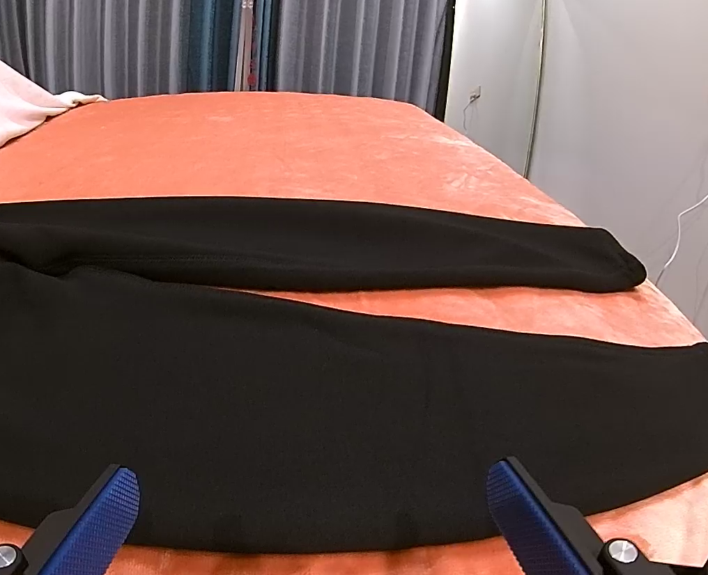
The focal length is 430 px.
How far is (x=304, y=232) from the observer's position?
0.36m

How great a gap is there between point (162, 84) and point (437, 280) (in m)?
1.93

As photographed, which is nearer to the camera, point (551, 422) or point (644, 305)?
point (551, 422)

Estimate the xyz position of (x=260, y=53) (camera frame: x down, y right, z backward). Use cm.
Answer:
(-105.6, -38.2, -169.6)

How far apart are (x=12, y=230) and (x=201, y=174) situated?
0.863ft

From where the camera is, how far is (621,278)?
0.40 meters

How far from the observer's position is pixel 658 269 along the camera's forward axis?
1.18 metres

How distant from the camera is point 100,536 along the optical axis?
0.246 ft

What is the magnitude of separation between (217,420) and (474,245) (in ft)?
0.94

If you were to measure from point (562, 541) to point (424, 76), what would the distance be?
2063 millimetres

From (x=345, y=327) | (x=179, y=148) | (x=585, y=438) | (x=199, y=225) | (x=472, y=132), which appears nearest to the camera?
(x=585, y=438)

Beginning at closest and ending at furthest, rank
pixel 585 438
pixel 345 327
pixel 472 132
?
pixel 585 438, pixel 345 327, pixel 472 132

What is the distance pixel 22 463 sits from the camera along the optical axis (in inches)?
5.42

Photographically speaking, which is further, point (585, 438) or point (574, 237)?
point (574, 237)

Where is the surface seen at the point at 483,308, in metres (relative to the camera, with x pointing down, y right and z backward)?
(0.013, 0.095, -0.306)

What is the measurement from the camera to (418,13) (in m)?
1.68

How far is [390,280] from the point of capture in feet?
1.01

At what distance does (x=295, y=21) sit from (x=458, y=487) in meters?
1.97

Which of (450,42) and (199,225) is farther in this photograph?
(450,42)

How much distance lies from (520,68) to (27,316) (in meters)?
2.39

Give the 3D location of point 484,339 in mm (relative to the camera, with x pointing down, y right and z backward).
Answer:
(31, 83, -265)

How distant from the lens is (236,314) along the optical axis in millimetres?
251

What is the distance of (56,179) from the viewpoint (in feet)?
1.62
